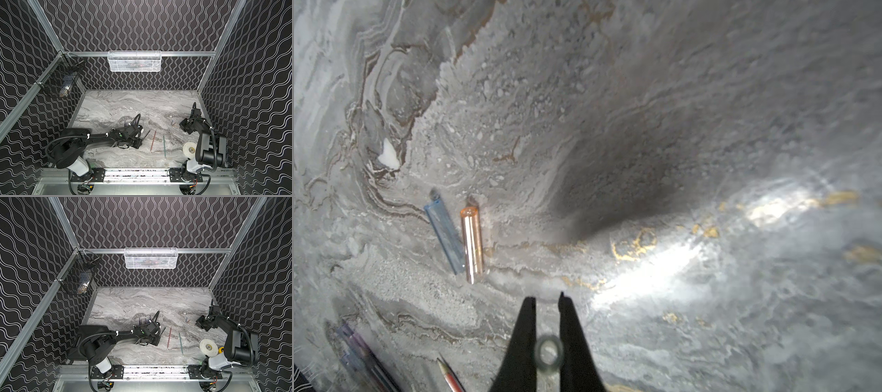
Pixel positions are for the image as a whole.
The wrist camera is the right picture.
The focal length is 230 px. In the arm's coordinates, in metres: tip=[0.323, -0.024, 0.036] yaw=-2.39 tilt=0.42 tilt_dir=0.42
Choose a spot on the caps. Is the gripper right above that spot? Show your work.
Caps: pixel (472, 251)
Going straight down, the gripper lands at: (577, 267)
Error right in the image ≈ -0.066 m
Error up in the image ≈ -0.006 m (measured in the arm's xy plane; from this camera angle, the point appears above the landing spot)
Image right, in the arm's axes = (cos(yaw), sin(yaw)) = (cos(-2.39), sin(-2.39)) = (-0.731, -0.683)
Image up, in the arm's axes = (-sin(yaw), cos(yaw)) = (0.683, -0.731)
Move = error right × image right + error up × image up = -0.066 × (-0.731, -0.683) + (-0.006) × (0.683, -0.731) = (0.044, 0.049) m
Target = tip + move = (0.323, -0.024) + (0.044, 0.049) = (0.367, 0.025) m
Distance to move = √(0.044² + 0.049²) = 0.066 m
Lined up (within 0.02 m)? 0.066 ≥ 0.02, so no
